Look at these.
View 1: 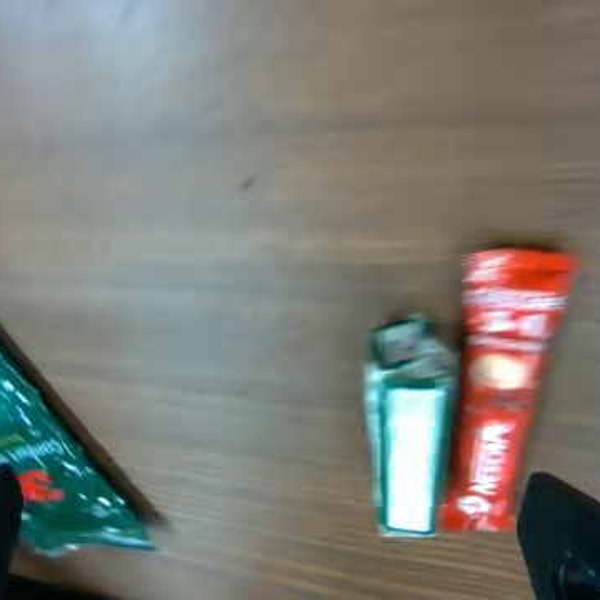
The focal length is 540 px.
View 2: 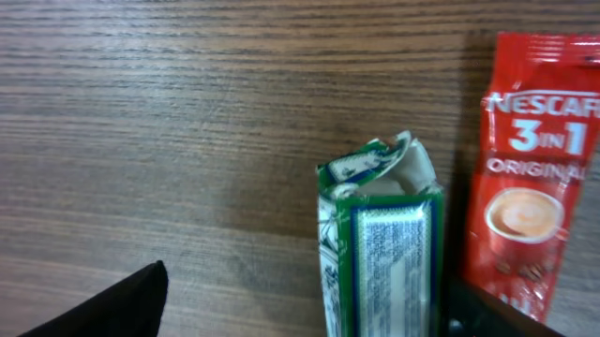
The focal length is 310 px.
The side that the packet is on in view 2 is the right.
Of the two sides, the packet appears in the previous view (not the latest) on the right.
